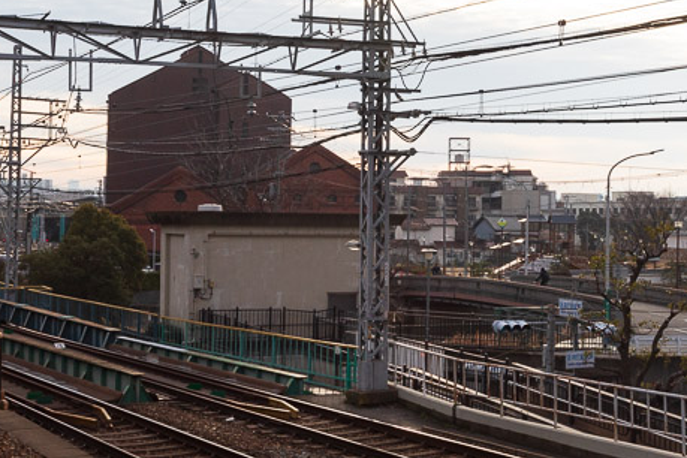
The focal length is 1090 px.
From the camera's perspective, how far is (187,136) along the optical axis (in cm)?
7199

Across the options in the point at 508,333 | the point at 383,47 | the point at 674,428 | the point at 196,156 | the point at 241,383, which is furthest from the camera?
the point at 196,156

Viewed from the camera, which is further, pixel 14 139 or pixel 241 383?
pixel 14 139

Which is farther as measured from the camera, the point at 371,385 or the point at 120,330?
the point at 120,330

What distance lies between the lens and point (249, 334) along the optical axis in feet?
89.9

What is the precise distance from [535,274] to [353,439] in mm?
54643

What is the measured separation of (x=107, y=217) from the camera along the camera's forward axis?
156 ft

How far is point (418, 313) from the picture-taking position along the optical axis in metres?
38.1

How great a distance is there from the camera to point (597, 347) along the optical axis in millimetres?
36812

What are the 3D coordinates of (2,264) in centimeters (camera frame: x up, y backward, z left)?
(-199, -6420, 1954)

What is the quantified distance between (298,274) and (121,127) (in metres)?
47.4

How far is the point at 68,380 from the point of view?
2545 cm

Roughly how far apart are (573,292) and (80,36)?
113 feet

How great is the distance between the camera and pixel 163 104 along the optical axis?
78588 millimetres

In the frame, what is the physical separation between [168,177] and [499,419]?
52.8 meters

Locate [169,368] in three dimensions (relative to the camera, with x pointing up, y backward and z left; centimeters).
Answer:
(-329, -2616, 407)

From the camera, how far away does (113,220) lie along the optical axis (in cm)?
4771

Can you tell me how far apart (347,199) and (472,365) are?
50.5 meters

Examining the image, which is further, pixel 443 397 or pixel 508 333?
pixel 508 333

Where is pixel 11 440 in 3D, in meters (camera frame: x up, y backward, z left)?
(-3.05, -16.18, 4.78)

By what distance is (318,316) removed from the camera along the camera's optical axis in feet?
112

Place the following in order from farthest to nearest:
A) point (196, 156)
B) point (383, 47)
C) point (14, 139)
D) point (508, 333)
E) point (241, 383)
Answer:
1. point (196, 156)
2. point (14, 139)
3. point (508, 333)
4. point (241, 383)
5. point (383, 47)

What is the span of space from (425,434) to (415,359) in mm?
6257
